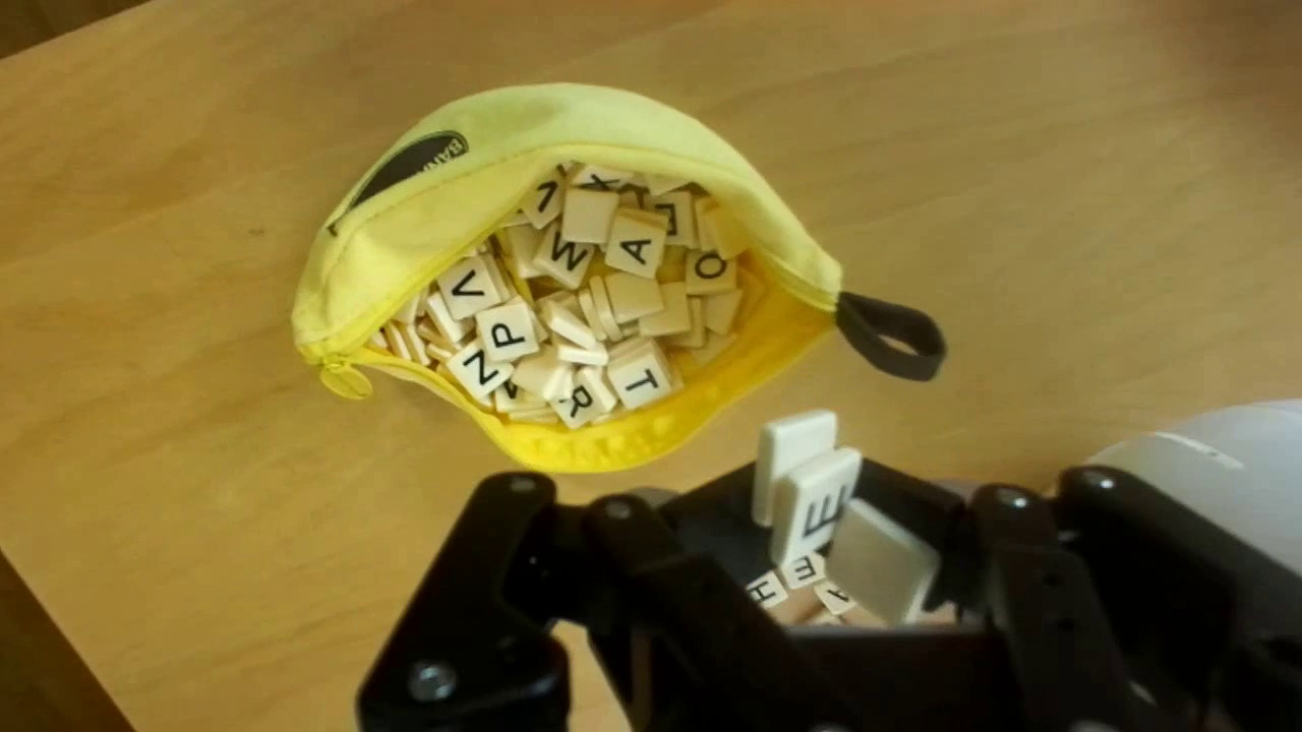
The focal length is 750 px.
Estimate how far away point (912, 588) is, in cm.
9.8
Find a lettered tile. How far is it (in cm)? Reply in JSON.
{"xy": [816, 489], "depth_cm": 13.0}
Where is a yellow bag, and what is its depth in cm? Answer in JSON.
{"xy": [459, 171], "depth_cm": 22.4}
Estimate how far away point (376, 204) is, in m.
0.229
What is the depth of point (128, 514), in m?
0.319
